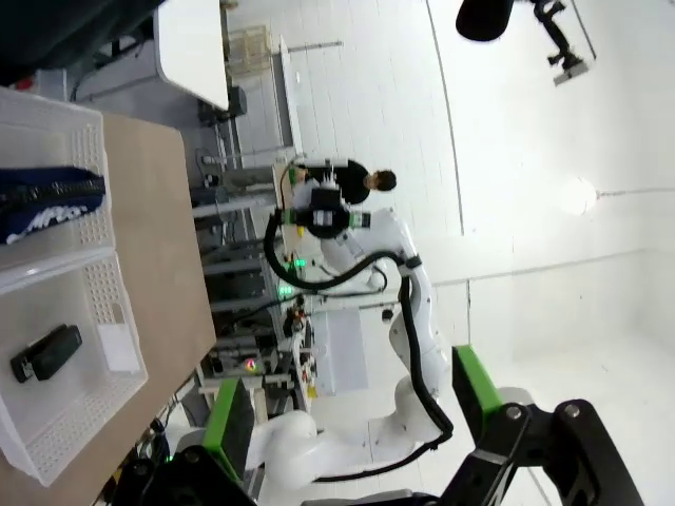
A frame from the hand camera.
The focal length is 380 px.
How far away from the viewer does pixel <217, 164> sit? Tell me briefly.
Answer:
Approximately 3.58 m.
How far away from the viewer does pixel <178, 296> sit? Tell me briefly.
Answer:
Approximately 0.84 m.
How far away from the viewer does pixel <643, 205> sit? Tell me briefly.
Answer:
Approximately 3.24 m.
